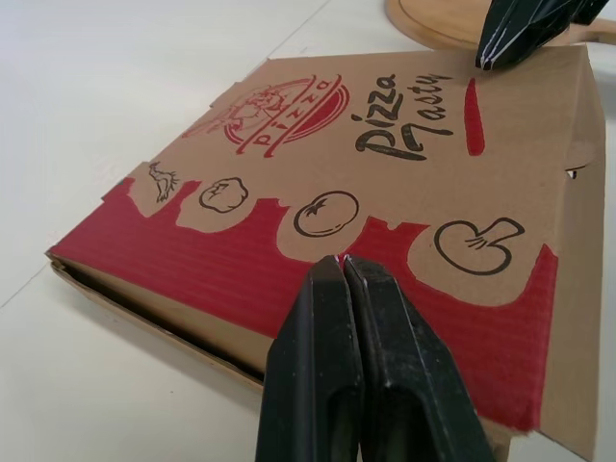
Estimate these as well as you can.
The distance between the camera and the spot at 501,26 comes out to 6 inches.
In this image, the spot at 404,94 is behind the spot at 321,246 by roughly 2 inches.
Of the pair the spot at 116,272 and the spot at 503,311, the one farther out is the spot at 116,272.
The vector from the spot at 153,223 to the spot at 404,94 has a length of 5 inches.
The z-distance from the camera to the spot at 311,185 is 6 inches.
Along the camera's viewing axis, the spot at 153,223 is 6 inches out.
